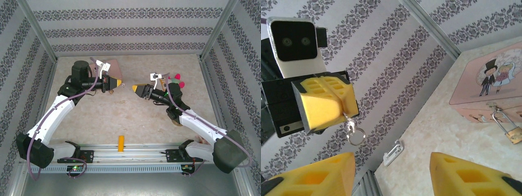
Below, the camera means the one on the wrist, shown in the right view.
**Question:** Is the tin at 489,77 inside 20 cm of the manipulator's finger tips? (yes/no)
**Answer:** No

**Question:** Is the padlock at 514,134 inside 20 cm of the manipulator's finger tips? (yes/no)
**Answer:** No

